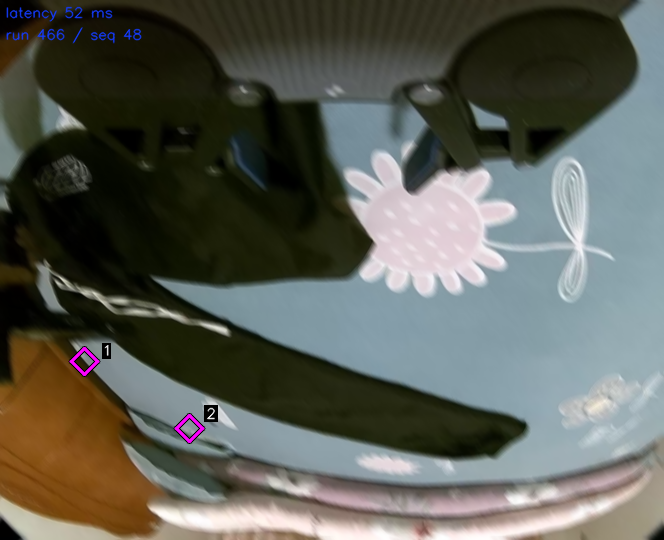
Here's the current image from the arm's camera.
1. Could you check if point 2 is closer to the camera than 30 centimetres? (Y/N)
N.
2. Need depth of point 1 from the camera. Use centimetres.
Approx. 67.5 centimetres.
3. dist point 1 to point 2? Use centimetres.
Approx. 39.4 centimetres.
